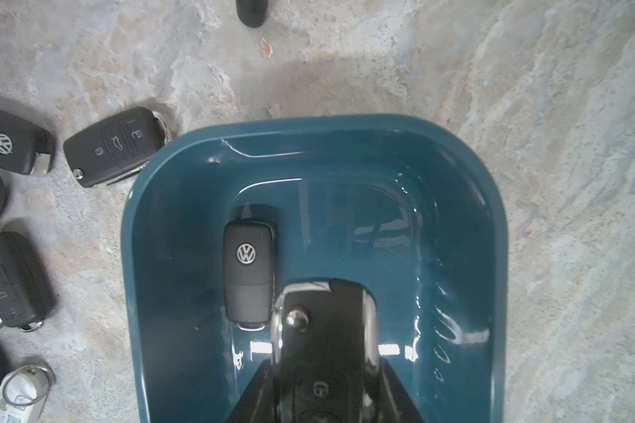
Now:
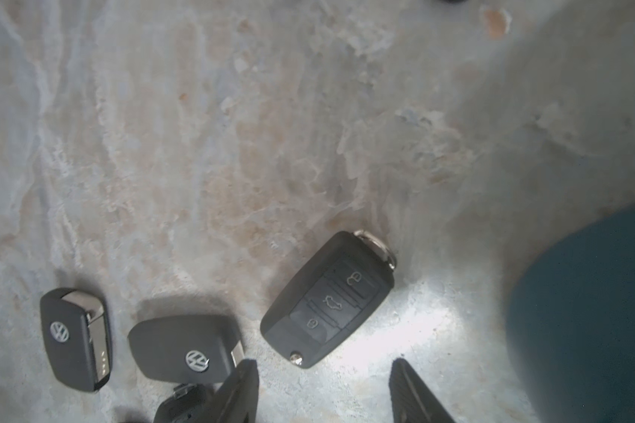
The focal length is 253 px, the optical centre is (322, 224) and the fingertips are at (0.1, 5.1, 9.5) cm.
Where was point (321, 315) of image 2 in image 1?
[107, 148]
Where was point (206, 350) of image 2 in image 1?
[15, 141]
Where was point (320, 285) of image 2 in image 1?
[114, 127]
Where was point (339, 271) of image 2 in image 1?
[129, 125]
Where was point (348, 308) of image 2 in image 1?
[126, 151]
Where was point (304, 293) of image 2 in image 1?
[101, 128]
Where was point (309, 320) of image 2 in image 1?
[97, 148]
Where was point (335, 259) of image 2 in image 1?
[130, 116]
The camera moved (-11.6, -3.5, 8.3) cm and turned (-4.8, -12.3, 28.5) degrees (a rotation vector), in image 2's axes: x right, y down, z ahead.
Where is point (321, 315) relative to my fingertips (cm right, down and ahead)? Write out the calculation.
In image 1: (107, 148)
Lens distortion: small
Without the rotation = (107, 148) rotated by (4.8, 12.3, -28.5) degrees = (171, 224)
Shift in x = 171 - 321 = -150 px
Pixels from centre = 171 - 322 = -151 px
Depth = (focal length * move right - pixels from centre * move ahead) / shift = (253 * (-11.6) - (-151) * 8.3) / (-150) = (-2934.8 - (-1253.3)) / (-150) = -1681.5 / (-150) = 11.2 cm
Right of the camera: about 0.0 cm
Down from the camera: about 3.8 cm
From the fingertips = (right, down, depth) - fingertips = (0.0, 3.8, 11.2) - (0.1, 5.1, 9.5) = (-0.1, -1.3, 1.7) cm
Between the fingers? no
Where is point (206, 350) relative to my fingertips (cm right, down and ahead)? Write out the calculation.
In image 1: (15, 141)
Lens distortion: small, but non-square pixels can throw off triangulation
Estimated depth: about 13.5 cm
Right of the camera: about -6.2 cm
Down from the camera: about 6.3 cm
From the fingertips = (right, down, depth) - fingertips = (-6.2, 6.3, 13.5) - (0.1, 5.1, 9.5) = (-6.3, 1.2, 4.0) cm
Between the fingers? no
